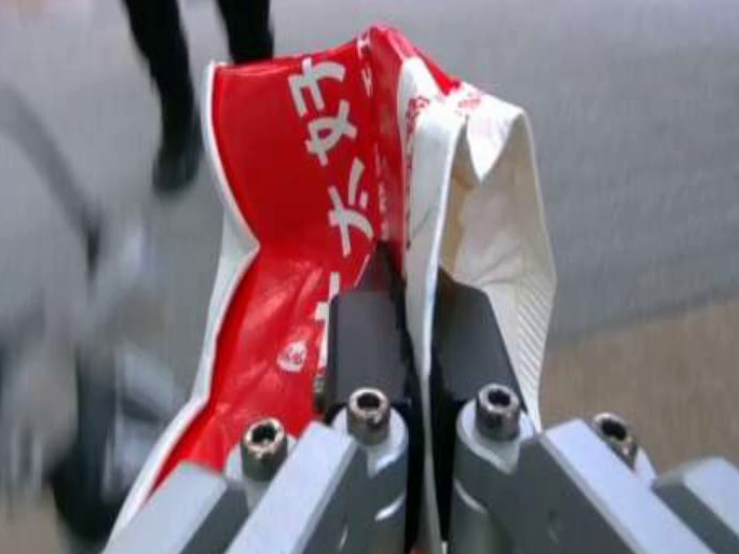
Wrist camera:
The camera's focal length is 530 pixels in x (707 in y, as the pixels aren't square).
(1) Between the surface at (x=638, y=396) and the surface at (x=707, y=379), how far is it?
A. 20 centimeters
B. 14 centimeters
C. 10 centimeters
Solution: C.
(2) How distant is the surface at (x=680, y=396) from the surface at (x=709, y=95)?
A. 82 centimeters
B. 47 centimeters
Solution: A.
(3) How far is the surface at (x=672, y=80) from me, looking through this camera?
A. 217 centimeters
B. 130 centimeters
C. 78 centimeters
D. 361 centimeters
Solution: B.
